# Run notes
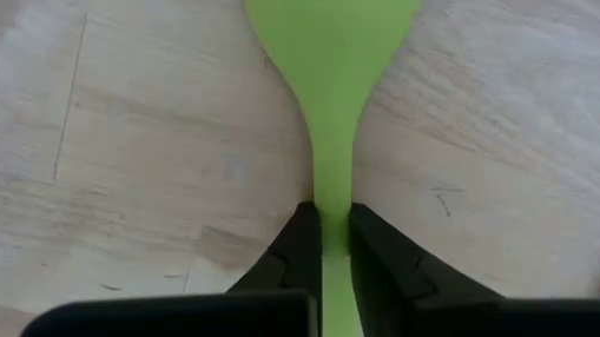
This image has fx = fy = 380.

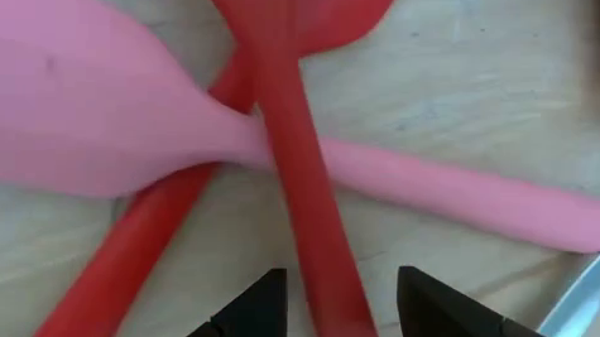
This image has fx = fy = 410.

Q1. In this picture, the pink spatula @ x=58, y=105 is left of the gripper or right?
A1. left

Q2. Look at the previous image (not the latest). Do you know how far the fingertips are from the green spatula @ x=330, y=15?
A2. 54 millimetres

